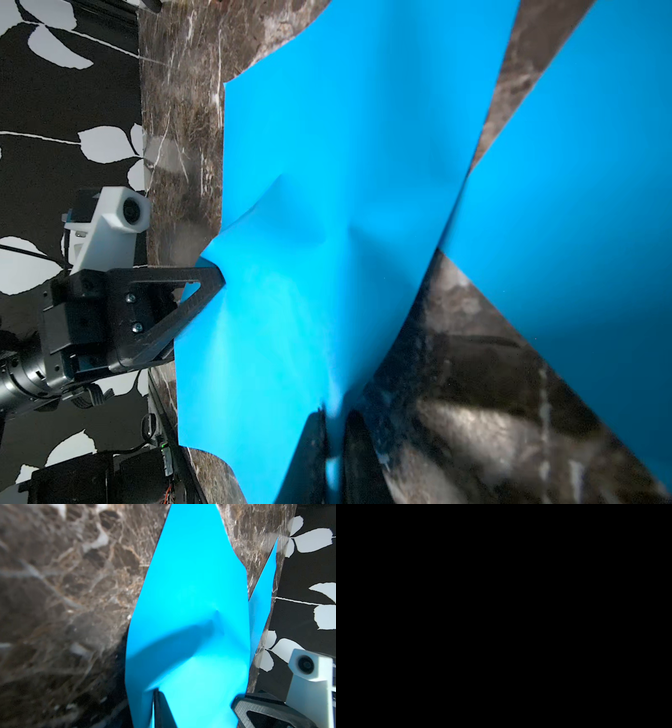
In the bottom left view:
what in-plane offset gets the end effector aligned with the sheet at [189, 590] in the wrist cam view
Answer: 2.9 cm to the right and 4.8 cm up, then it's aligned.
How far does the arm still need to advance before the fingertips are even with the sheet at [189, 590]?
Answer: Still 3.7 cm.
